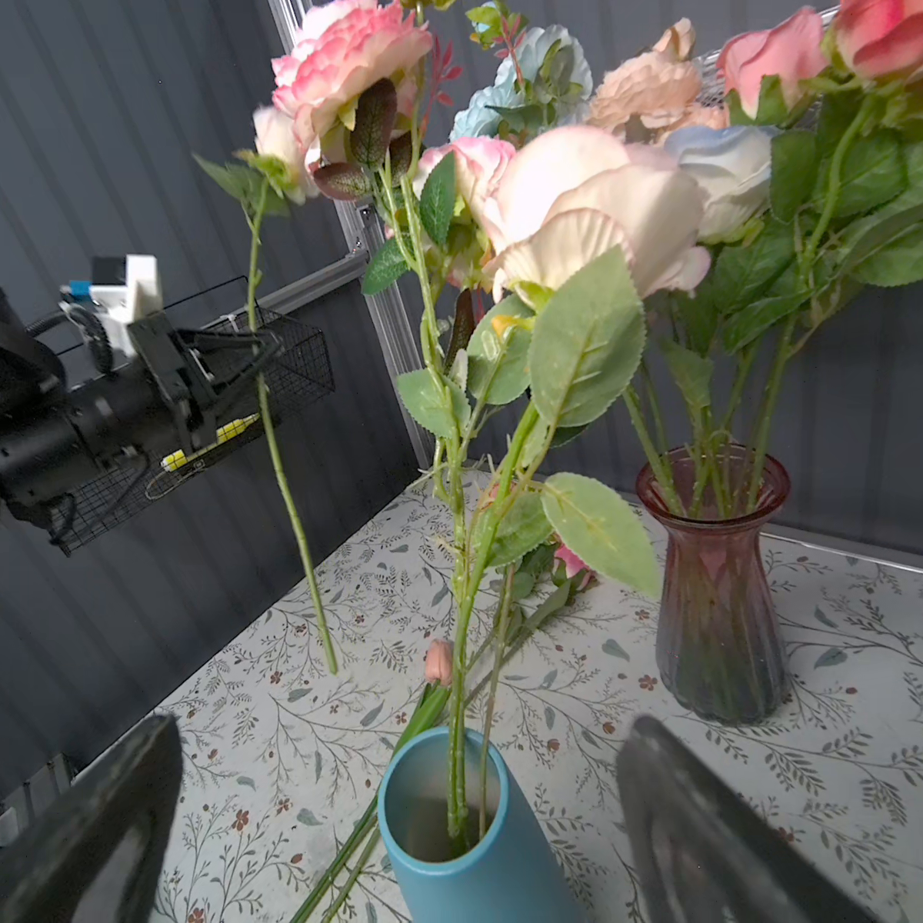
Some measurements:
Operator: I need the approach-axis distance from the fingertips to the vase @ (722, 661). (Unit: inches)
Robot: 9.3 in along the approach axis.
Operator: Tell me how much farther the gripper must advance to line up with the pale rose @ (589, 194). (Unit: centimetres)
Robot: 12.4 cm ahead.
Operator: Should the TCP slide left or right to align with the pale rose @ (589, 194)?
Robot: Easy: right.
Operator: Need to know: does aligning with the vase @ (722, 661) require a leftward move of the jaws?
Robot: nope
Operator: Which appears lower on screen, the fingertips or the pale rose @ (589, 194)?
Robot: The fingertips are lower in the photo.
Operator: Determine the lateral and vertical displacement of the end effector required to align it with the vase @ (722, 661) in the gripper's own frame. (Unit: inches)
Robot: Move the gripper 9.8 in to the right and 9.2 in down.
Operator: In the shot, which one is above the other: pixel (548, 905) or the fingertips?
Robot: In the shot, the fingertips are above pixel (548, 905).
